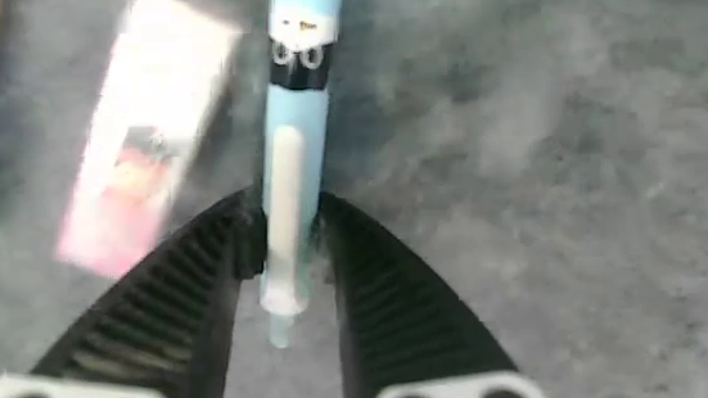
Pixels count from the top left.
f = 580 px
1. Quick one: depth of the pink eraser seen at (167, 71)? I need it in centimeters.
9.9 centimeters
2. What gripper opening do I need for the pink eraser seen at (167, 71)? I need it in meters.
0.019 meters
